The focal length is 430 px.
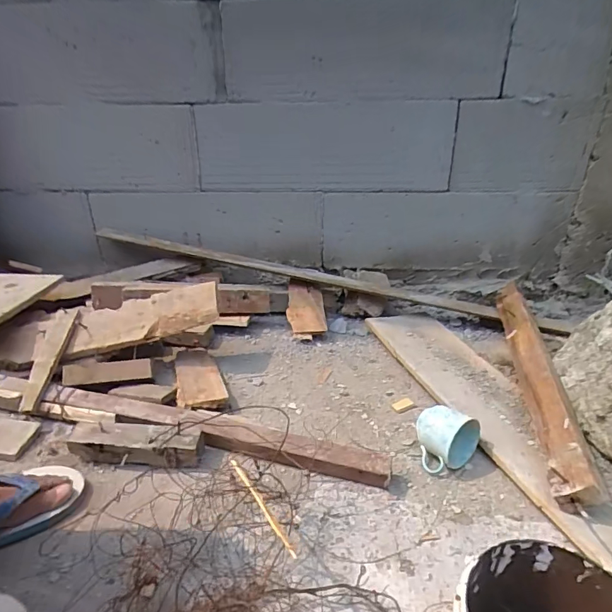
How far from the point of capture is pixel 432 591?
49.4cm

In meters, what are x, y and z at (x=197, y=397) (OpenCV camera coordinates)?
(-0.191, 0.161, 0.755)

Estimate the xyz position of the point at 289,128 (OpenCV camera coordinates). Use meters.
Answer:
(-0.039, -0.430, 1.042)

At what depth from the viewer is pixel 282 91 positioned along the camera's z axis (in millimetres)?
990

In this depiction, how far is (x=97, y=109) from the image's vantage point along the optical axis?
108.5cm

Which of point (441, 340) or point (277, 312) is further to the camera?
point (277, 312)

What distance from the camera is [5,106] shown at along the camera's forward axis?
1096 mm

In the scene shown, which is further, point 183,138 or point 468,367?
point 183,138

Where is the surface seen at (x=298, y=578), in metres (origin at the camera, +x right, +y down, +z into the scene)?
(-0.009, 0.322, 0.508)

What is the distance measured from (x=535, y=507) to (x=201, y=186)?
3.267 ft

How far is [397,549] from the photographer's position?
0.539m

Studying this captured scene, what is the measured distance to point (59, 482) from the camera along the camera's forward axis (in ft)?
1.990

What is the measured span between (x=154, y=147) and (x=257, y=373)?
0.658m

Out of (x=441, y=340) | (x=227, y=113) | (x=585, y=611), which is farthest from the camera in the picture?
(x=227, y=113)

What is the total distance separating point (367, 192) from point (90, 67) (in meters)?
0.758

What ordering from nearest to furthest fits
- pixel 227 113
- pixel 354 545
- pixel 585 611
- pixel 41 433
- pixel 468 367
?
pixel 585 611 < pixel 354 545 < pixel 41 433 < pixel 468 367 < pixel 227 113

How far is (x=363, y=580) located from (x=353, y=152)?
856 millimetres

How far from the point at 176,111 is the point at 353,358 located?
2.376 feet

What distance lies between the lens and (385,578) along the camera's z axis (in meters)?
0.507

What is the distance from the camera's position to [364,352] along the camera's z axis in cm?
95.6

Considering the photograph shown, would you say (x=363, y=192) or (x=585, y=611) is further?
(x=363, y=192)

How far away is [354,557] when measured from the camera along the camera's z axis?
530 millimetres

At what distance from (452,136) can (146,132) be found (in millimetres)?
740
